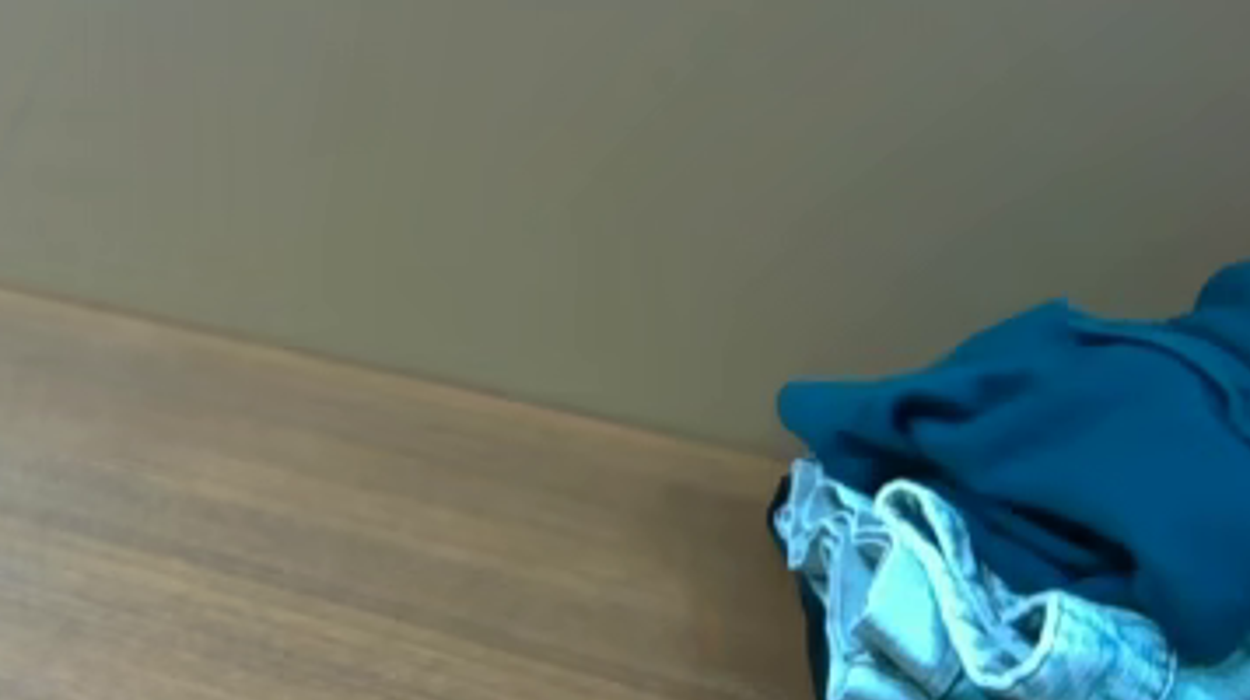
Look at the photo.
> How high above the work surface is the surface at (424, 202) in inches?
4.2 in
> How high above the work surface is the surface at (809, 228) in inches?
5.1 in
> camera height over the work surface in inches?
10.4 in
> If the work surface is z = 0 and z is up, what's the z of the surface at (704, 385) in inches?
1.3 in
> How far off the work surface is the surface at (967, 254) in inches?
5.2 in
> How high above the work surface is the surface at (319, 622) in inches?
0.0 in
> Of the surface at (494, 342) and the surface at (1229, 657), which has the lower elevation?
the surface at (494, 342)
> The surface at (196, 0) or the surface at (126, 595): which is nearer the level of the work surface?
the surface at (126, 595)
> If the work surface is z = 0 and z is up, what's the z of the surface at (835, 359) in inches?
2.5 in
